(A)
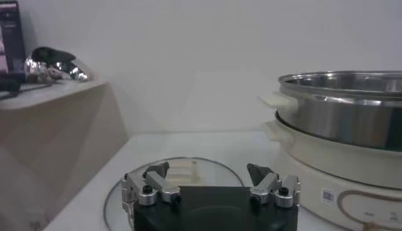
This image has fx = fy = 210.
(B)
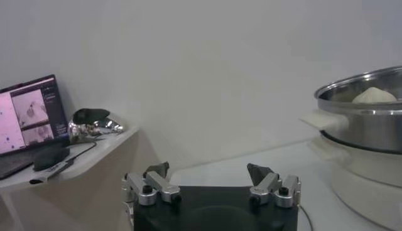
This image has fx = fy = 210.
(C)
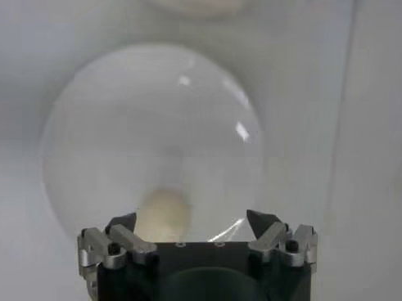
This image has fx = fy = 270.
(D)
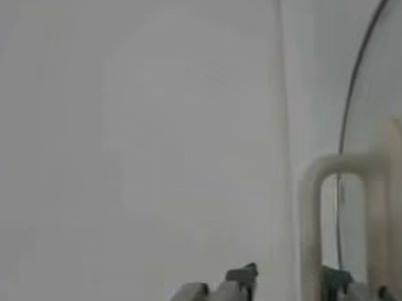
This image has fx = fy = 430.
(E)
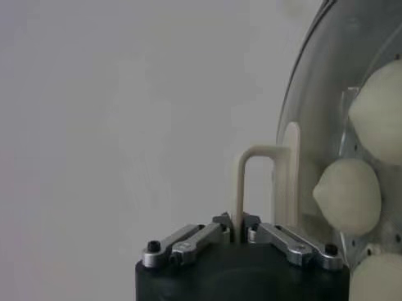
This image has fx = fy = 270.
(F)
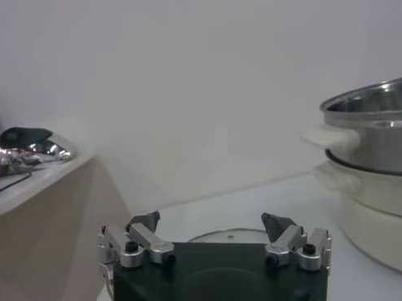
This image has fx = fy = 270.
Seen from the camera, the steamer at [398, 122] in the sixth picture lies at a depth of 279 mm.
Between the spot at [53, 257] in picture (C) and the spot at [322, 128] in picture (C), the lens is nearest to the spot at [53, 257] in picture (C).
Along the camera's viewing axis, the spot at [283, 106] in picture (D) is 529 mm out.
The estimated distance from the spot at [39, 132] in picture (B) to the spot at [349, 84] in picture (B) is 1007 mm.
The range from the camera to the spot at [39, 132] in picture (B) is 775 mm.
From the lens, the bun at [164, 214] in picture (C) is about 383 mm away.
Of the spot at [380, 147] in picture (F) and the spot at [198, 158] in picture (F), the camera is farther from the spot at [198, 158] in picture (F).
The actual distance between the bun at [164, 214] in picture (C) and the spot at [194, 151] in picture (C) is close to 100 mm.
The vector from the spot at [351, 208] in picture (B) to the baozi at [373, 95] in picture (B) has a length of 215 mm.
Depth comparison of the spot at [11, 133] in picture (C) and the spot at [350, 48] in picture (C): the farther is the spot at [350, 48] in picture (C).
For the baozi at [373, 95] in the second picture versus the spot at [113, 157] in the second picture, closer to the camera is the baozi at [373, 95] in the second picture.
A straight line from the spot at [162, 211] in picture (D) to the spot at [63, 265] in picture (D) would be 125 mm long.
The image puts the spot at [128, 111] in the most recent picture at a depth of 711 mm.
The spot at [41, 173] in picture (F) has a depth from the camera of 591 mm.
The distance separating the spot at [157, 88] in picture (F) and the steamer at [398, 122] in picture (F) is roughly 538 mm.
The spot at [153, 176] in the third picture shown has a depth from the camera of 378 mm.
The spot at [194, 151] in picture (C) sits 398 mm from the camera.
